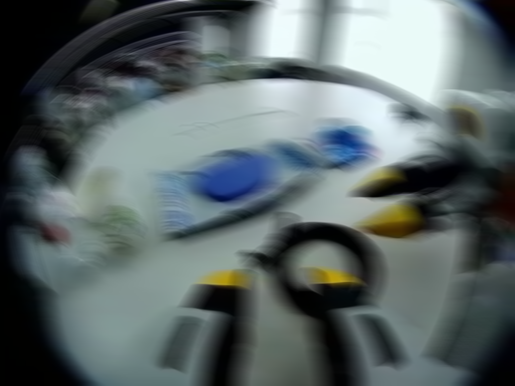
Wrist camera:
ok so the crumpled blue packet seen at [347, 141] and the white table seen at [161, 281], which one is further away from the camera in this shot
the crumpled blue packet

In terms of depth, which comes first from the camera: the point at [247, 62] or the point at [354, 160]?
The point at [354, 160] sits closer.

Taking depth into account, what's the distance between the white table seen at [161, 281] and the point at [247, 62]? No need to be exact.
It comes to 365 centimeters.

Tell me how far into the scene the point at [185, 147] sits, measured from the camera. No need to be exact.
That's 29 centimeters.

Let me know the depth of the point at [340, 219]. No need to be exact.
Around 20 centimeters.

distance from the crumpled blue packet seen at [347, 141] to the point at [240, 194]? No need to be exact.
It comes to 24 centimeters.

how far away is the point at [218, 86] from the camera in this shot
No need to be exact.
Roughly 73 centimeters.

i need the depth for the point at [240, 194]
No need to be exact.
Maybe 20 centimeters.

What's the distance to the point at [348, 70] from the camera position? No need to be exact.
About 176 centimeters.

